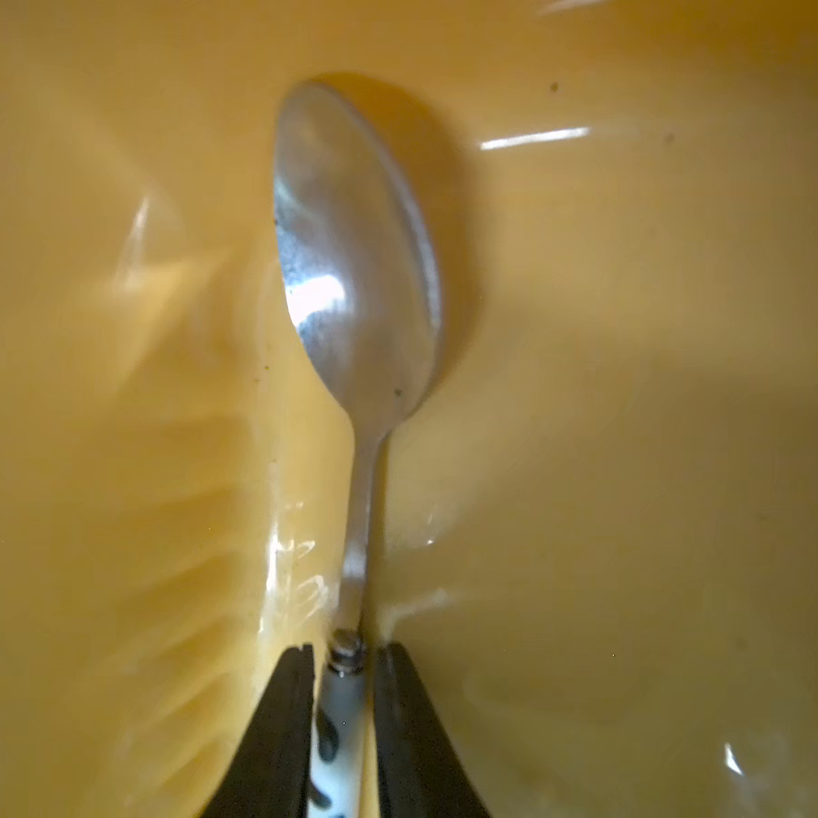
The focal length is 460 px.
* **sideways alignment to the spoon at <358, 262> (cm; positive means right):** 0.2
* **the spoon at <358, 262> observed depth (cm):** 8.0
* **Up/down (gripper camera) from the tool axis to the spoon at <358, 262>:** up
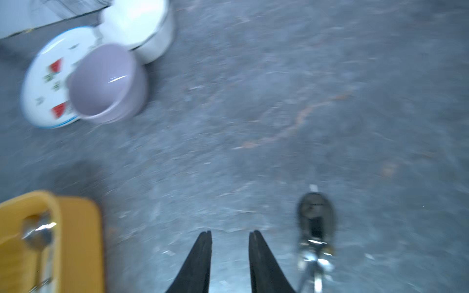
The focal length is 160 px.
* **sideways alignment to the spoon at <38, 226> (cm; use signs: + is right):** -29.4
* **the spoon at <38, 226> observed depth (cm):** 25.0
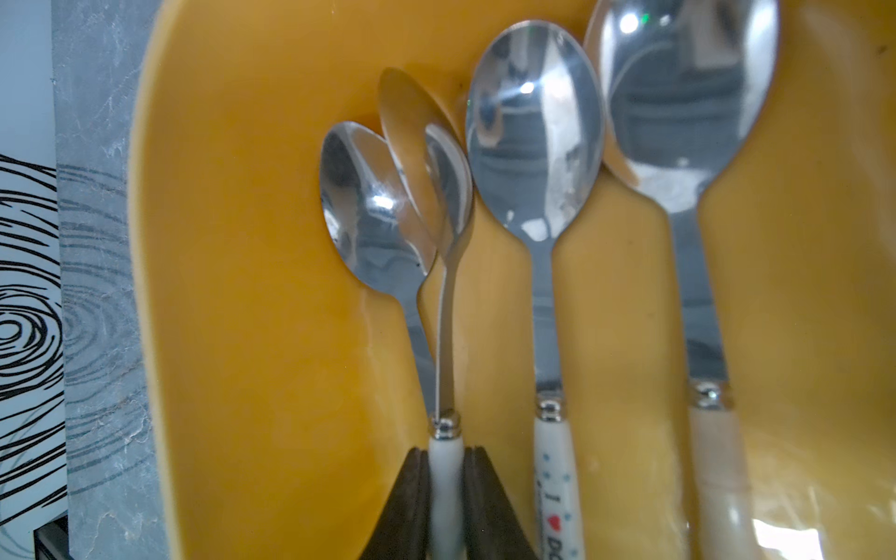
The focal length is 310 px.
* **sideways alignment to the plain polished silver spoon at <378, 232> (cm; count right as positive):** -2.1
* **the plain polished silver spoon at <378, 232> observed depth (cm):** 9.6
